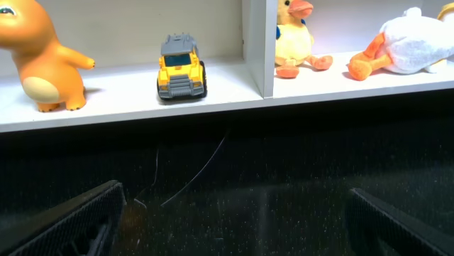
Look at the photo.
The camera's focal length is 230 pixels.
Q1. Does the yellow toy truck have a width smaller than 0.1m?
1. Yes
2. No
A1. 1

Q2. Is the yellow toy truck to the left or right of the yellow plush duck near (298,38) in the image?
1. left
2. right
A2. 1

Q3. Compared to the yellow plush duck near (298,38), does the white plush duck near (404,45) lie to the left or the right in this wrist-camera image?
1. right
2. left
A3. 1

